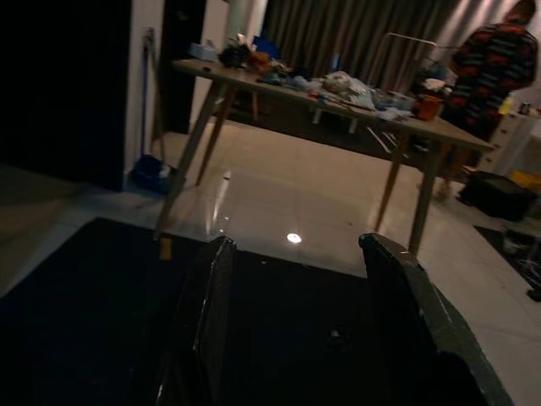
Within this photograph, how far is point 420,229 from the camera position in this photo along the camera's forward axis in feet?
4.329

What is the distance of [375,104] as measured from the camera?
52.38 inches

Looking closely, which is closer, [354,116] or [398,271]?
[398,271]

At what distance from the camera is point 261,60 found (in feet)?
4.537

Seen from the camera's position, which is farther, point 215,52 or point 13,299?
point 215,52

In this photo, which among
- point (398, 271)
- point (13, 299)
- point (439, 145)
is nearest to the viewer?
point (398, 271)

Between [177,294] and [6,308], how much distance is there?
1.160 metres

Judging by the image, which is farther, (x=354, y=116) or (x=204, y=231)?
(x=204, y=231)

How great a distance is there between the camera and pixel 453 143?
1.143 metres

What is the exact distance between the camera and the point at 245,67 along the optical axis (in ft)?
4.544

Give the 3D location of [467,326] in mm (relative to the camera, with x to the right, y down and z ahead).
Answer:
(38, 25, 69)

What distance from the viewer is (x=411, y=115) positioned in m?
1.388

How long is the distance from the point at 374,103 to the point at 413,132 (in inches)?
9.87

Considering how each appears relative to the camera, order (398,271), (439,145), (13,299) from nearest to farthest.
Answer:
(398,271) → (13,299) → (439,145)

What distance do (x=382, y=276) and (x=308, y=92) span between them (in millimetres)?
1234

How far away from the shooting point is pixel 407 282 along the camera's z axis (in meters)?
0.079

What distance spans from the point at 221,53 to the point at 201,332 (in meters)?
1.400

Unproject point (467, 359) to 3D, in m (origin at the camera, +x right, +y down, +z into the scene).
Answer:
(0.035, 0.028, 0.062)

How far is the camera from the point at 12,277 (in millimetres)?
1034

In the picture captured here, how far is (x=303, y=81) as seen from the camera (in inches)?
51.93

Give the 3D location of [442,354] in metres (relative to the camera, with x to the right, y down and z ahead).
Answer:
(0.031, 0.029, 0.064)

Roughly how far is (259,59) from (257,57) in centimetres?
1.5
